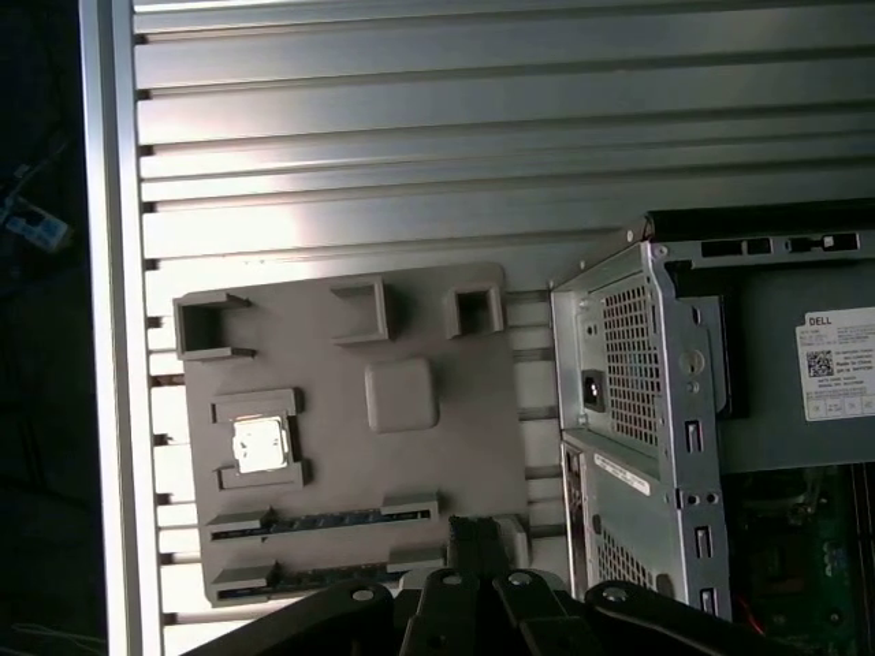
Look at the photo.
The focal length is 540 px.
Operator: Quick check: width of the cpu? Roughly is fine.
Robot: 4 centimeters
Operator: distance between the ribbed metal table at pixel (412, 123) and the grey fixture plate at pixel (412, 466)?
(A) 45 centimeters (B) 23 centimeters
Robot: (B)
